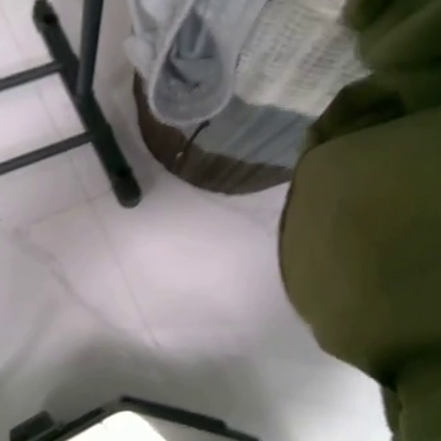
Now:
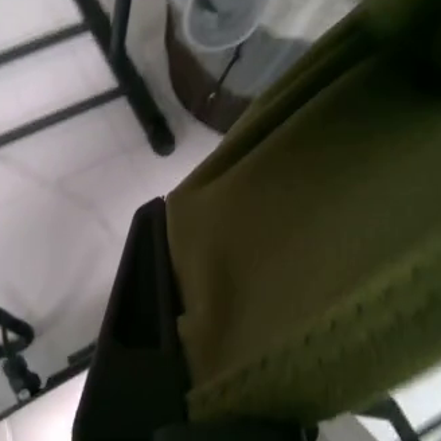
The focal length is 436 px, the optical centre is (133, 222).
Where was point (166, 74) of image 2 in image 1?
[134, 123]
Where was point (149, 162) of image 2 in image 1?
[114, 212]
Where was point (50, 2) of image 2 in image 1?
[19, 40]
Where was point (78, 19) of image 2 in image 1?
[47, 59]
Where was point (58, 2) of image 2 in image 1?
[27, 40]
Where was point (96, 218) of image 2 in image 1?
[54, 272]
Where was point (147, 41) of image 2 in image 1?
[115, 86]
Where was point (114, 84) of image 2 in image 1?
[81, 129]
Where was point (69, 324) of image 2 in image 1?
[19, 388]
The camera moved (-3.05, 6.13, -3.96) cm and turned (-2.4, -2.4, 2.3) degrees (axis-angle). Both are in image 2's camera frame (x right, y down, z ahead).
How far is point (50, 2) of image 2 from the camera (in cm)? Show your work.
In image 1: (19, 40)
Lens distortion: small
Corrected for the turn = (19, 40) rotated by (2.4, 2.4, -2.3) degrees = (29, 25)
Shift in y = 25 − 2 = 23 px
Pixels from centre = 25 − 222 = -197 px
Depth = (focal length × move down − pixels from centre × move ahead) ÷ shift = (436 × 6.13 − (-197) × (-3.96)) ÷ 23 = (2672.68 − 780.12) ÷ 23 = 1892.56 ÷ 23 = 82.3 cm
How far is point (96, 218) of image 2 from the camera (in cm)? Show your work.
In image 1: (54, 272)
Lens distortion: small
Corrected for the turn = (54, 272) rotated by (2.4, 2.4, -2.3) degrees = (75, 256)
Shift in y = 256 − 218 = 38 px
Pixels from centre = 256 − 222 = 34 px
Depth = (focal length × move down − pixels from centre × move ahead) ÷ shift = (436 × 6.13 − 34 × (-3.96)) ÷ 38 = (2672.68 − (-134.64)) ÷ 38 = 2807.32 ÷ 38 = 73.9 cm
